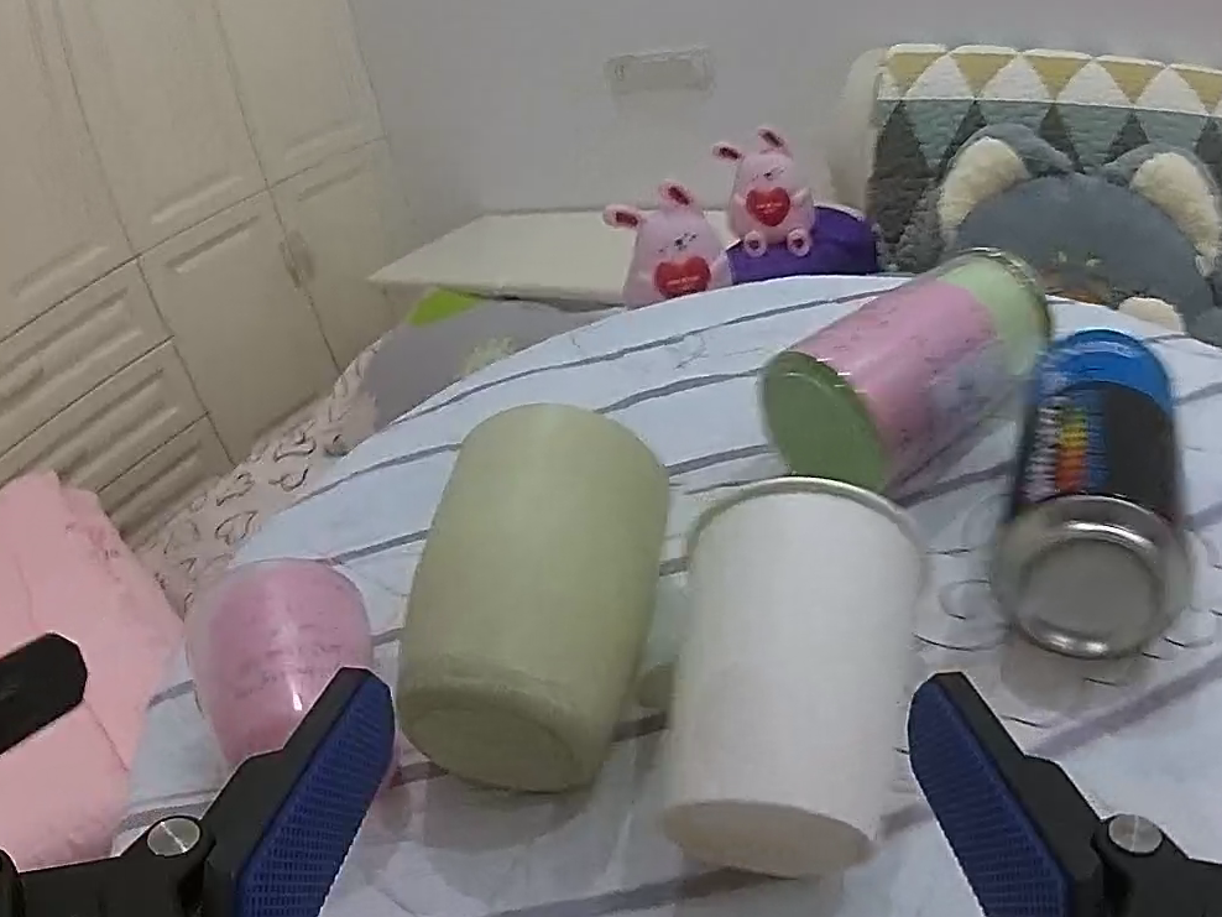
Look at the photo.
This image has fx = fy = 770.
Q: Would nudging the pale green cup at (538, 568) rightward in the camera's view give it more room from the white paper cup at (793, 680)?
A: no
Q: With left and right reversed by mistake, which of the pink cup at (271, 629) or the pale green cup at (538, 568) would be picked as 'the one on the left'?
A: the pale green cup
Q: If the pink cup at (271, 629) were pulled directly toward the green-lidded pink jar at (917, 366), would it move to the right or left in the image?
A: right
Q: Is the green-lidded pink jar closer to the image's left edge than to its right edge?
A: no
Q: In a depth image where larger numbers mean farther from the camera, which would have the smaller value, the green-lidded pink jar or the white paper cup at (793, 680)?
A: the white paper cup
